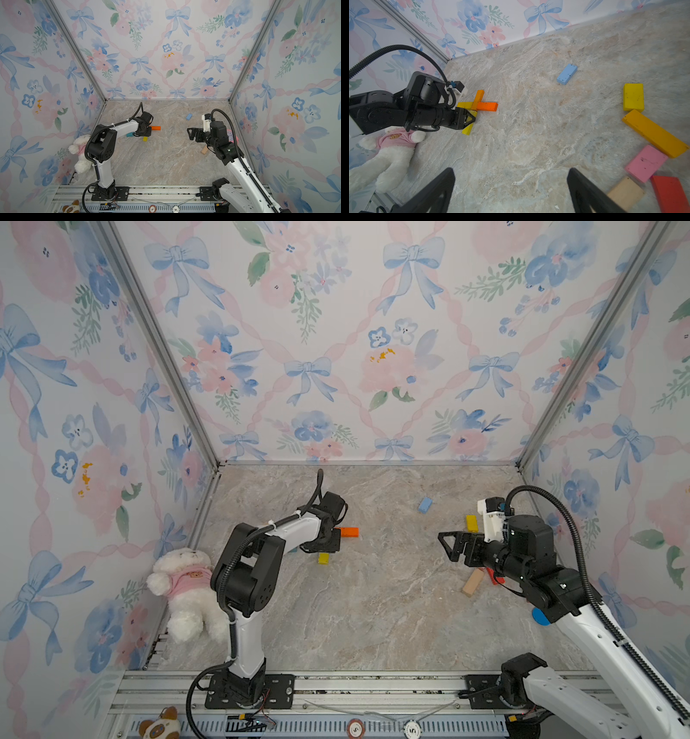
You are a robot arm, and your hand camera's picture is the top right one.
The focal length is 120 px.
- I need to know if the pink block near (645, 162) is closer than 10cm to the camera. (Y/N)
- N
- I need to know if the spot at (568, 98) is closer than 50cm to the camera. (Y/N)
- Y
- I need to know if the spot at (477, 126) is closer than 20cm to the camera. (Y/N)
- N
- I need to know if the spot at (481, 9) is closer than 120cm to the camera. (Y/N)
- Y
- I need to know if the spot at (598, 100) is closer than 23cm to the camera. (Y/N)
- N
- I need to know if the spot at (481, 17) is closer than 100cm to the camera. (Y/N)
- Y
